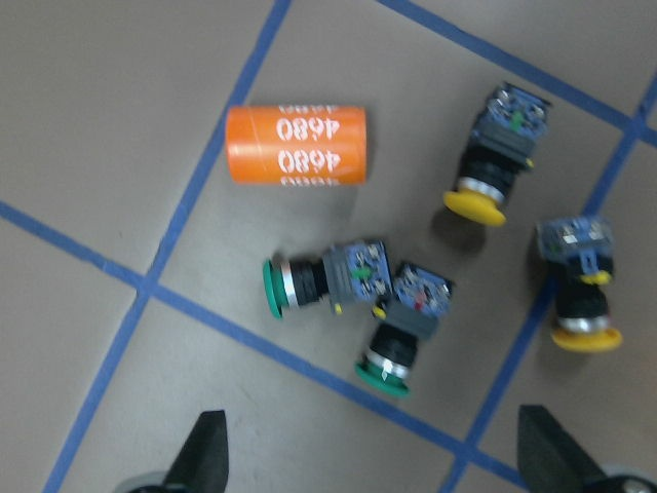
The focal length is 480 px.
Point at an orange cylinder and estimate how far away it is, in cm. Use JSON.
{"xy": [293, 146], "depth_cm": 27.0}
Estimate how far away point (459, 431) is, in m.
0.326
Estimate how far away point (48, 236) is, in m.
0.321
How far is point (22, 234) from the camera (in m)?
0.321
